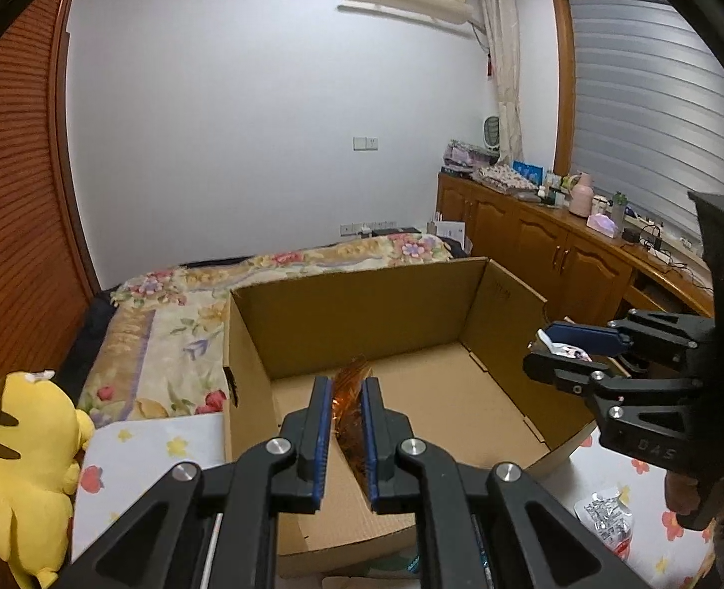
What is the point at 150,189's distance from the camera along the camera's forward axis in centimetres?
146.0

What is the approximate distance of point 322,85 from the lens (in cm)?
153.5

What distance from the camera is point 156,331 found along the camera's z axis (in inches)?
29.57

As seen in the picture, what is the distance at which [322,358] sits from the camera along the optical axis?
0.34 metres

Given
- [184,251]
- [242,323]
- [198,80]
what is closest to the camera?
[242,323]

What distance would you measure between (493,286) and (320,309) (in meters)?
0.21

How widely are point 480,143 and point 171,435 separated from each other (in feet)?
8.25

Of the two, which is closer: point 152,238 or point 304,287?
point 304,287

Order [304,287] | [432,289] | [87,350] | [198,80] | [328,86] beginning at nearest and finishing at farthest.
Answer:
[304,287] → [432,289] → [87,350] → [198,80] → [328,86]

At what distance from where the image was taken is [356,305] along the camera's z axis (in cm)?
32.5

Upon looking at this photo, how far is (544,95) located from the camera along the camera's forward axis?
1391 mm

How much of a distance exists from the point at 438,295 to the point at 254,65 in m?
1.79

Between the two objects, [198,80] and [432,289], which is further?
[198,80]

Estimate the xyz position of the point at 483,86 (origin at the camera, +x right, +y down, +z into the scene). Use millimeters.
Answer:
(938, -1593, 1819)

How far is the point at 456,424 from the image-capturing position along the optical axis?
29.3 cm

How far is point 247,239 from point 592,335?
1.98 meters

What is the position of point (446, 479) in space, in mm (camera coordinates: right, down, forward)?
(20, 42, 60)

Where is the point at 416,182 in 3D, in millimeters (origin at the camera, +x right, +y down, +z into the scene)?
(392, -804, 2083)

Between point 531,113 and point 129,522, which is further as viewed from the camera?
point 531,113

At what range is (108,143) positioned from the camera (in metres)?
1.19

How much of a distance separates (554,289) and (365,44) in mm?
1803

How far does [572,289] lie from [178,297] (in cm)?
167.3

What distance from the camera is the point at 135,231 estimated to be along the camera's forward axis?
153.8cm
